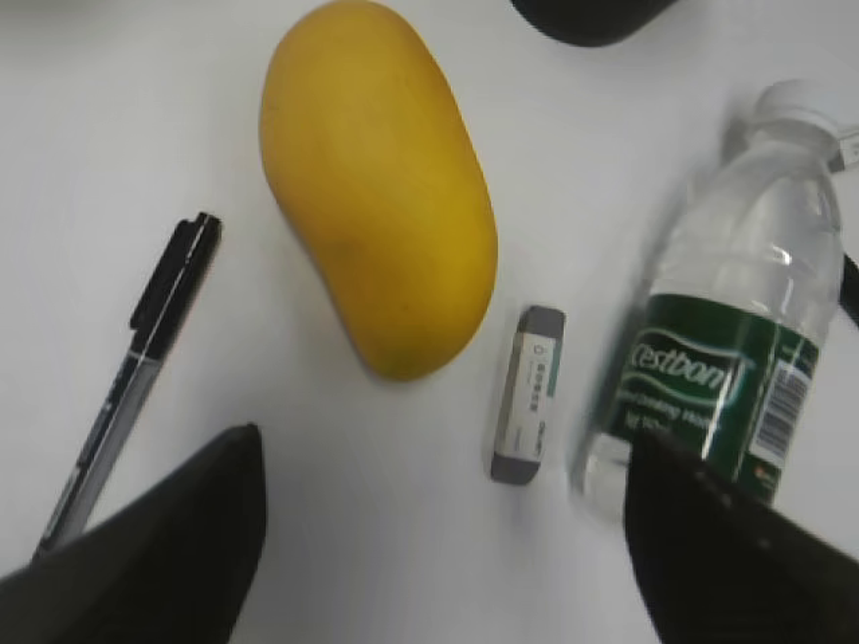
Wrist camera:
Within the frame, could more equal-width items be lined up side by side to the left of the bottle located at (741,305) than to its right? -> yes
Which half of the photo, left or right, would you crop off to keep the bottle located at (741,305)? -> left
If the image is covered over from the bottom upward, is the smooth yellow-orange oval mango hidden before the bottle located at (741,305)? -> no
